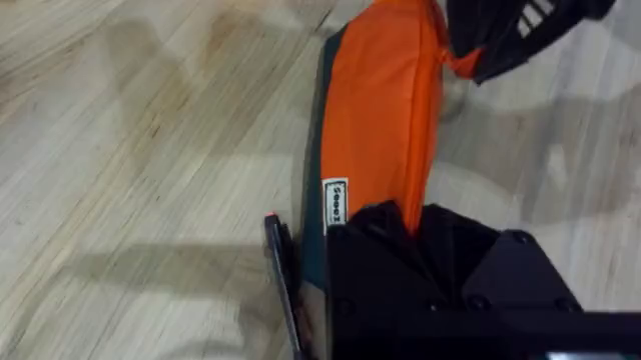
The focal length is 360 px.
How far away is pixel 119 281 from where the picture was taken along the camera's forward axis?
235 millimetres

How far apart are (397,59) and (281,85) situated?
0.364 feet

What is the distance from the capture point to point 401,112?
0.684ft

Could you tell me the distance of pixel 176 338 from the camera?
0.769 ft

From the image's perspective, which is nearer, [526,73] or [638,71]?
[526,73]

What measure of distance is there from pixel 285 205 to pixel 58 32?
210 mm

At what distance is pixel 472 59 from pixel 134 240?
9.47 inches

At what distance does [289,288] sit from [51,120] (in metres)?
0.20

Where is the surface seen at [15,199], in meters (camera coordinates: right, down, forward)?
(-0.193, 0.010, 0.233)

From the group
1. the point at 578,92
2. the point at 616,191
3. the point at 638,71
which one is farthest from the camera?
the point at 638,71

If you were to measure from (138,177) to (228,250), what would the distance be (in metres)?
0.08

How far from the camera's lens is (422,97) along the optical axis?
0.663 feet

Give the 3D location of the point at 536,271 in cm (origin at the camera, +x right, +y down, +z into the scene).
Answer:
(6.7, 2.7, 11.1)

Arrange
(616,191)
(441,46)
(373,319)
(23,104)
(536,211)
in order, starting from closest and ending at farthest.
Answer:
1. (373,319)
2. (441,46)
3. (23,104)
4. (536,211)
5. (616,191)

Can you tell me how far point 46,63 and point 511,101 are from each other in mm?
395

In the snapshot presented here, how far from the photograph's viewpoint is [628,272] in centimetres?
33.6

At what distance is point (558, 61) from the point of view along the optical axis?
38.7 centimetres

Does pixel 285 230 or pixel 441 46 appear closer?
pixel 441 46

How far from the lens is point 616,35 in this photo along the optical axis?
0.42 metres

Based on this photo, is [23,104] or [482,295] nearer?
[482,295]

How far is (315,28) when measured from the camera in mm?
323

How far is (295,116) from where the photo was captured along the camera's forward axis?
296 millimetres

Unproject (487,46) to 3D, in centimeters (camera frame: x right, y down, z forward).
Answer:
(9.2, -7.4, 19.8)
